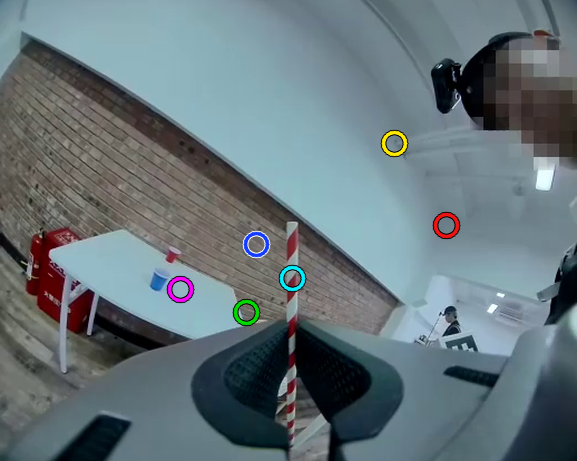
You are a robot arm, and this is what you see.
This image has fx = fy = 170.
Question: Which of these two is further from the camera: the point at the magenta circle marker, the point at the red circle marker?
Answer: the point at the red circle marker

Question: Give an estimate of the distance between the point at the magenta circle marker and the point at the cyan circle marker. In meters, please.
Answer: 0.87 meters

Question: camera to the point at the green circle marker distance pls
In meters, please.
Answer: 1.27 meters

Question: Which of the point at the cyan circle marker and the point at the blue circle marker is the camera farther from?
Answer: the point at the blue circle marker

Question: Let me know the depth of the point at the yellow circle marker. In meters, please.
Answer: 1.65 meters

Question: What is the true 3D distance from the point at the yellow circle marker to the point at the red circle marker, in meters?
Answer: 2.23 meters

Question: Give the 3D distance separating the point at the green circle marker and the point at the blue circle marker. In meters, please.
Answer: 0.58 meters

